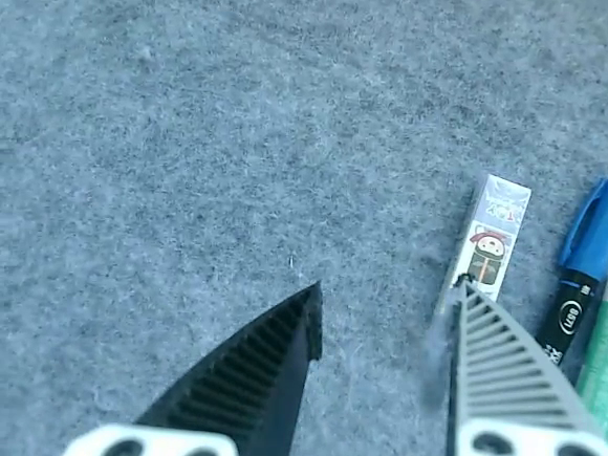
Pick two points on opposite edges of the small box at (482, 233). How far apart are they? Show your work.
Physical size: about 1.7 cm
Endpoints: (465, 228), (514, 244)
Size in the image = sqrt((514 - 465)^2 + (244 - 228)^2) = 52 px
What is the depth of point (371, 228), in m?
0.18
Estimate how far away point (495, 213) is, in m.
0.17
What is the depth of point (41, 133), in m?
0.19
